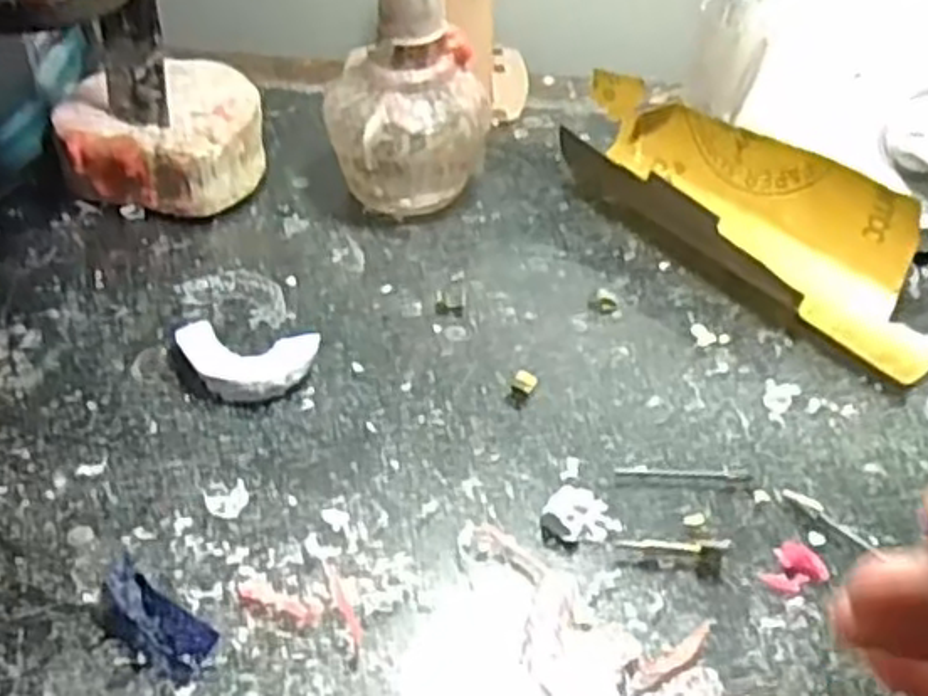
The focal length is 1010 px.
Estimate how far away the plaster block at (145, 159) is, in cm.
49.0
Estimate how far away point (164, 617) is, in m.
0.31
